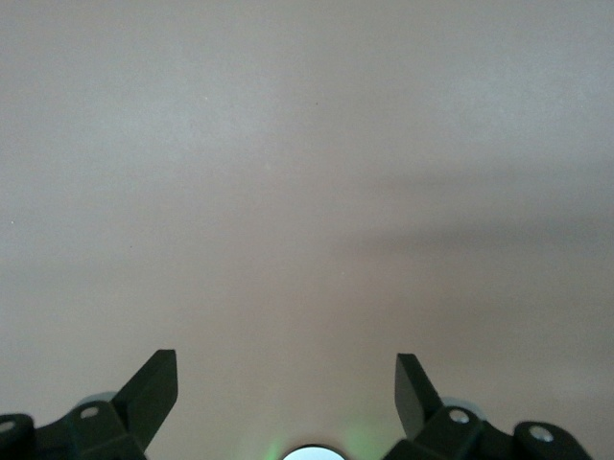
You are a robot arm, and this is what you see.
Compute the depth of the spot at (563, 151) in camera coordinates. [inches] -> about 22.3 inches
I need to know which is nearer the camera, the spot at (99, 44) or the spot at (182, 411). -> the spot at (99, 44)
Give the depth of the spot at (110, 143) relative to the camera. [inches] -> about 22.7 inches
